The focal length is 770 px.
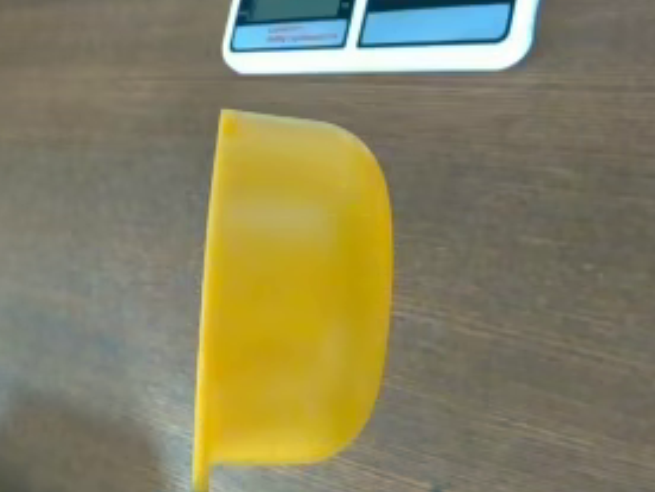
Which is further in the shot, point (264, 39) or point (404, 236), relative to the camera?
point (264, 39)

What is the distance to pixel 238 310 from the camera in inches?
4.27

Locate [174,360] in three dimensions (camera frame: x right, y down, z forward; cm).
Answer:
(-7.4, 5.4, 36.2)

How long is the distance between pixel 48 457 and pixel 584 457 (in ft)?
0.83

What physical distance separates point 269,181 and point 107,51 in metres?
0.38

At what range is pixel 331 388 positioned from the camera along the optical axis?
11.3cm

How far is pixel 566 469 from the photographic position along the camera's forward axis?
10.79 inches

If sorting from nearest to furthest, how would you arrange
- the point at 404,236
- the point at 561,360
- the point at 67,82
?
the point at 561,360 < the point at 404,236 < the point at 67,82

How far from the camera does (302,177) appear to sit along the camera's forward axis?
0.389 feet

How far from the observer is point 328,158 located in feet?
0.40

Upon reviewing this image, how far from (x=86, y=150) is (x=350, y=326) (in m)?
0.36

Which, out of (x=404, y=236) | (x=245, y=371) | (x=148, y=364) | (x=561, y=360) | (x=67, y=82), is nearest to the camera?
(x=245, y=371)

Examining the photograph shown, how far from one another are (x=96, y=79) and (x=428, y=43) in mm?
220

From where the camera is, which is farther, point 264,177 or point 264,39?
point 264,39

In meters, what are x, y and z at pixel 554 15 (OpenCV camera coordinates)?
(0.091, -0.095, 0.334)

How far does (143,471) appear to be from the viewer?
13.72 inches

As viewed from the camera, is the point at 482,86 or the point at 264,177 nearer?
the point at 264,177

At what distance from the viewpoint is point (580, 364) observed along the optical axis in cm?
28.4

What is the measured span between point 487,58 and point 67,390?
25.6cm

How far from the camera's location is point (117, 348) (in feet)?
1.25

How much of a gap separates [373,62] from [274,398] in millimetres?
261

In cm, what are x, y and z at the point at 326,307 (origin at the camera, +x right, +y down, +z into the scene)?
(-0.1, 0.9, 11.3)

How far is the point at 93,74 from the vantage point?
18.15 inches
